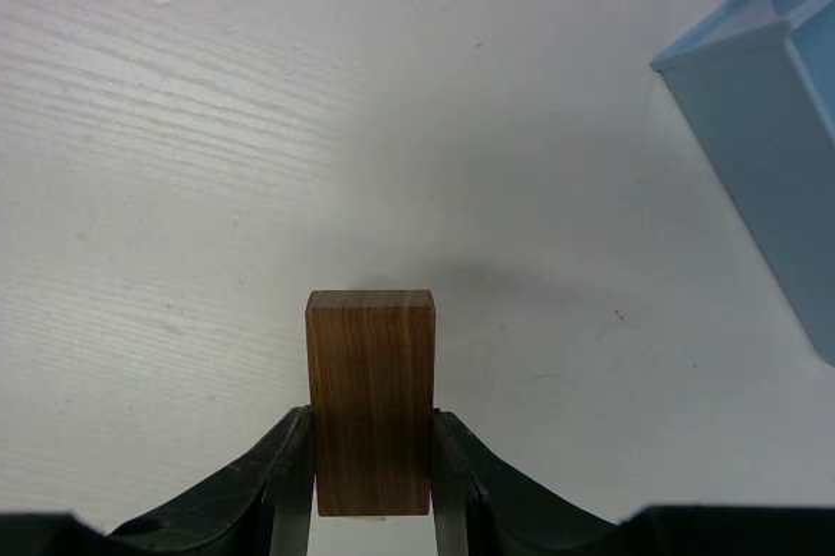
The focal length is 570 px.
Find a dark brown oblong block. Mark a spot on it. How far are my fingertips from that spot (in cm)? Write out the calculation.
Where the fingertips would meet: pixel (371, 421), depth: about 14.9 cm
Dark brown oblong block: pixel (368, 338), depth: about 13.3 cm
Ahead = object depth - fingertip depth = 13.3 - 14.9 = -1.6 cm
Right of the fingertips: about -0.1 cm
Down from the fingertips: about -2.2 cm
Distance = sqrt(ahead^2 + right^2 + down^2) = sqrt((-1.6)^2 + (-0.1)^2 + (-2.2)^2) = 2.7 cm
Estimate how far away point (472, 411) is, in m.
0.261
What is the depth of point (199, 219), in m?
0.232
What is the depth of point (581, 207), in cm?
23.7
